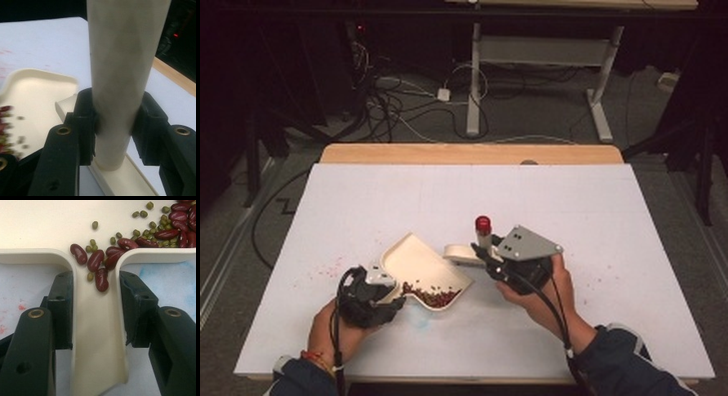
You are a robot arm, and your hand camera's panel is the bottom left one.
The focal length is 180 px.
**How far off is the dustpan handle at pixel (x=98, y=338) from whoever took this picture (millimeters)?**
Its depth is about 98 millimeters.

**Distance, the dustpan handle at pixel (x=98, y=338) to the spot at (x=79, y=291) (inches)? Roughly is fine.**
roughly 1 inch

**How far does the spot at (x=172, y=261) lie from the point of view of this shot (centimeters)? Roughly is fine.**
Maybe 11 centimeters.

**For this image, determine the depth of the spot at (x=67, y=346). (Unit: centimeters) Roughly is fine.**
Looks like 7 centimeters.

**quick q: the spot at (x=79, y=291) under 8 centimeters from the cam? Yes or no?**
No.

